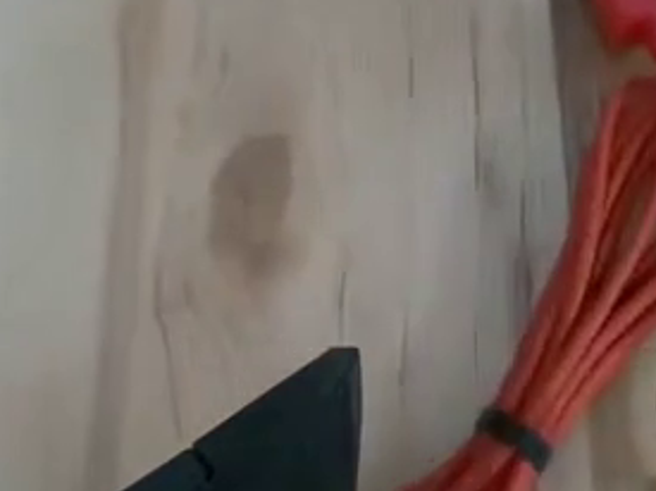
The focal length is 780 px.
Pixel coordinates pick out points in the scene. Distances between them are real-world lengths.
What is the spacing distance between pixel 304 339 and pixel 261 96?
58 mm

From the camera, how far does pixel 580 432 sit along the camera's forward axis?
138 millimetres

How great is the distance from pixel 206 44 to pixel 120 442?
0.091 m

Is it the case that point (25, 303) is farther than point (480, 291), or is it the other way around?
point (25, 303)

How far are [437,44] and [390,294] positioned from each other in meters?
0.060

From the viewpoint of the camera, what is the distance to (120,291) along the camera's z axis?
0.168 metres

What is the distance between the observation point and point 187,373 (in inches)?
6.25

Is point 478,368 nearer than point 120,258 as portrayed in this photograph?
Yes

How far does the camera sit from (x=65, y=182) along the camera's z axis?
7.09 inches

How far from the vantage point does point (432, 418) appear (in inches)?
5.71

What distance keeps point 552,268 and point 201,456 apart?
0.313ft

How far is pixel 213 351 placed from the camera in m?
0.159

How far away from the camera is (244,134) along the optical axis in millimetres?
175

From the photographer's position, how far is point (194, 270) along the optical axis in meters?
0.166

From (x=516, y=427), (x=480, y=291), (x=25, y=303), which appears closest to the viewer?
(x=516, y=427)

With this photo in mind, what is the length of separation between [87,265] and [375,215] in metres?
0.062

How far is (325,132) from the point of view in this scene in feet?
0.562

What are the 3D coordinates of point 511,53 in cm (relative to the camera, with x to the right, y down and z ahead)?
(4.1, -4.3, 16.9)

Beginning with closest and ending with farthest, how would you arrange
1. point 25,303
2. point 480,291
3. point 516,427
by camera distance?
point 516,427 → point 480,291 → point 25,303

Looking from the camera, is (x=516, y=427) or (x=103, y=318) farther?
(x=103, y=318)

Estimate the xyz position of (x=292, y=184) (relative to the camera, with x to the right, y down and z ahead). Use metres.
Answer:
(-0.007, -0.013, 0.168)

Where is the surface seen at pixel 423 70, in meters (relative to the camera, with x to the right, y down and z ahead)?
(0.022, -0.039, 0.172)

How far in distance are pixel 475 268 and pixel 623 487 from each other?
0.050 metres
